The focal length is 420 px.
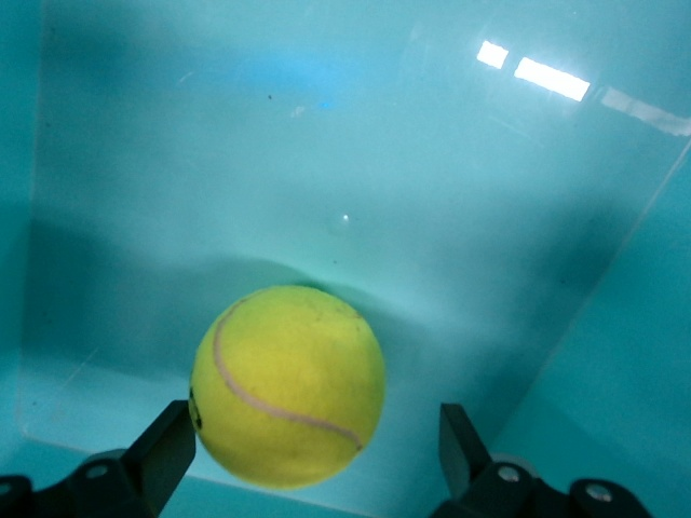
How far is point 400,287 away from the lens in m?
0.168

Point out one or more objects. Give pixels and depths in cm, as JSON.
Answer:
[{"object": "ball", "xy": [288, 384], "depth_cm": 12.1}]

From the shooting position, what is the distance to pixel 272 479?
0.127 m

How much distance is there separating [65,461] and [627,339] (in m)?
0.244

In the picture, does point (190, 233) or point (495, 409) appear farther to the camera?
point (495, 409)

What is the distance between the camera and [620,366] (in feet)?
0.487

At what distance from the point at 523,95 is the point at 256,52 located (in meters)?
0.090

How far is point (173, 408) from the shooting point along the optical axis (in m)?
0.139

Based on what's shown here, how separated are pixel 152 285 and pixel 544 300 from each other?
159 mm

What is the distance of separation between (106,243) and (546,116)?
0.549ft

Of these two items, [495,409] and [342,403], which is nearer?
[342,403]

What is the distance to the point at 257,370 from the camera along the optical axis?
4.78 inches

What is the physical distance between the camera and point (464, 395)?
0.190 metres

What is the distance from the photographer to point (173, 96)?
0.138 metres

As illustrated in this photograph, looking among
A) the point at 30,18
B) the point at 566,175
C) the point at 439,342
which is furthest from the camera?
the point at 439,342

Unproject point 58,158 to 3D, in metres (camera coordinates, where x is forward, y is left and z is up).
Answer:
(0.145, 0.101, 0.036)

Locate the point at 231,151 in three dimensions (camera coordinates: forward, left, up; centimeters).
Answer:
(14.6, 4.1, 3.8)

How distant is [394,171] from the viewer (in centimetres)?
15.0
